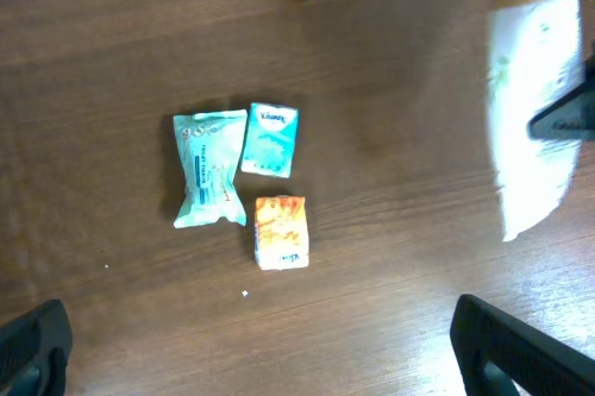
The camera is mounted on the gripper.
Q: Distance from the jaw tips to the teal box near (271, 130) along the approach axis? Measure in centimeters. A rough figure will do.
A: 32 centimeters
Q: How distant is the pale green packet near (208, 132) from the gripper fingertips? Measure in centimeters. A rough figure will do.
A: 32 centimeters
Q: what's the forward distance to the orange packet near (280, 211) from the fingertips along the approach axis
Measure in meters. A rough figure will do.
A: 0.28 meters
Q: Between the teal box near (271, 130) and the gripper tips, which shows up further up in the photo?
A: the teal box near (271, 130)
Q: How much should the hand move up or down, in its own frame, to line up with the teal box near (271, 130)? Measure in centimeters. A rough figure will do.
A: down: 6 centimeters
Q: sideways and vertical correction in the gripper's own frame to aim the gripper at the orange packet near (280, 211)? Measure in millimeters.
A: right: 16 millimeters, then down: 134 millimeters
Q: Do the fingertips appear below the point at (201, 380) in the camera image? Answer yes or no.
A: no
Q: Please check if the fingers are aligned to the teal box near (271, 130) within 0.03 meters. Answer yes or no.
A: no
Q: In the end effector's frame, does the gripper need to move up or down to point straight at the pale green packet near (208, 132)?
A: down
